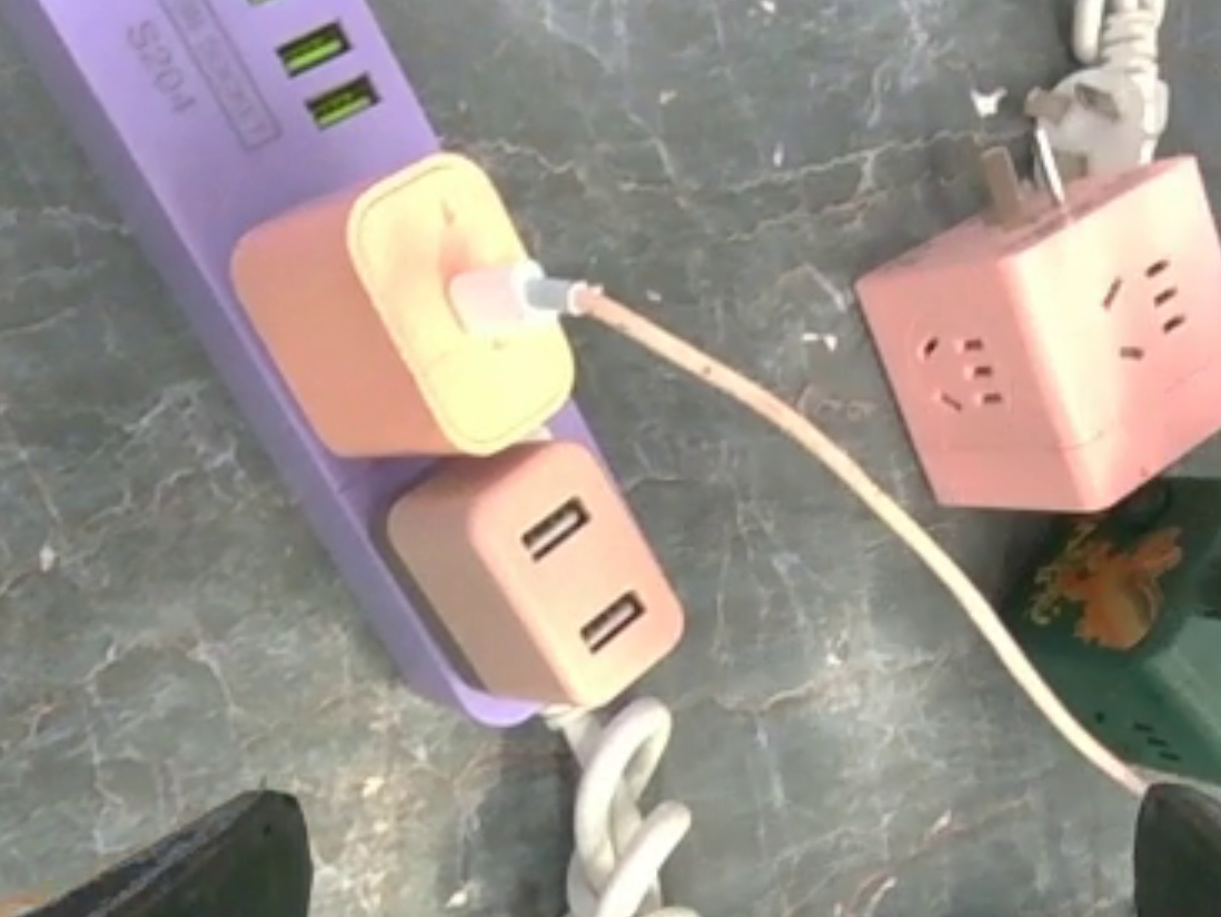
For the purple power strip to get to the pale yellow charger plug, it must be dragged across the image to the right.
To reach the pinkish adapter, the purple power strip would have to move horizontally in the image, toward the right.
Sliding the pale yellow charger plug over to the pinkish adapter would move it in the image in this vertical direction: down.
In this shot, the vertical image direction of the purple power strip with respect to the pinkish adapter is up.
